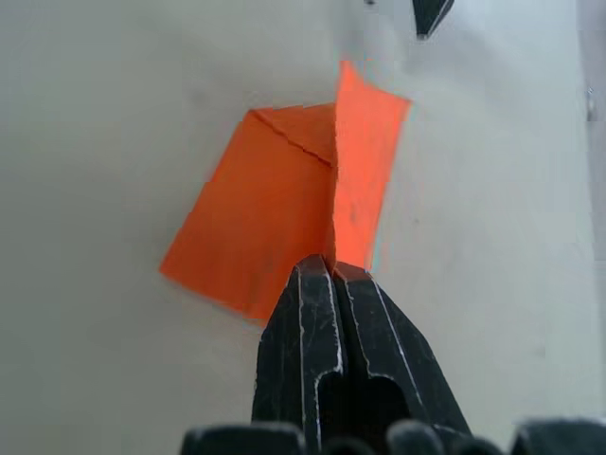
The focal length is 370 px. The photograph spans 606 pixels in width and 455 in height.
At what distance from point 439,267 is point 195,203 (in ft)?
0.40

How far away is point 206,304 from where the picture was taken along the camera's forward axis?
0.12m

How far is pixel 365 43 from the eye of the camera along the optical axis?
204 millimetres

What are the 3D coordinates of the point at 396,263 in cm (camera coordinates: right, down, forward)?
(4.2, 1.8, 17.1)

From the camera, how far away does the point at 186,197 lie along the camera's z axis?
0.13 metres

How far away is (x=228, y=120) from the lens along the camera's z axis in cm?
14.7

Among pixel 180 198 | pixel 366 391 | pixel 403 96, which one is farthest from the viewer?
pixel 403 96

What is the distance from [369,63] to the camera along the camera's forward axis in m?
0.20

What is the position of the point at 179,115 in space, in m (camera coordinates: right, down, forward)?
(-0.046, -0.041, 0.138)

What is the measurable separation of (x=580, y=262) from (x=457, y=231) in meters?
0.13

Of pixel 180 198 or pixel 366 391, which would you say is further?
pixel 180 198

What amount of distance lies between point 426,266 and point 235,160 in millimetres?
104

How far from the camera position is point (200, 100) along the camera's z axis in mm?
144

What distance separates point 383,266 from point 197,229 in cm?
8.4

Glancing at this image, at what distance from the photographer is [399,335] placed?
0.06 m

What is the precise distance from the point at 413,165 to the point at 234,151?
0.10m

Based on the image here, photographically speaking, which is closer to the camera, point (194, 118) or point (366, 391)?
point (366, 391)

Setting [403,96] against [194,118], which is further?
[403,96]

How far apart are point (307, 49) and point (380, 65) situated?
4.7 centimetres

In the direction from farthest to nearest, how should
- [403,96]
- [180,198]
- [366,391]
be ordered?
1. [403,96]
2. [180,198]
3. [366,391]

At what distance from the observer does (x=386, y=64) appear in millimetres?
208

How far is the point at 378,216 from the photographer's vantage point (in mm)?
173

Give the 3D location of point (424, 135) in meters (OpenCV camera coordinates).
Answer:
(0.068, -0.050, 0.208)
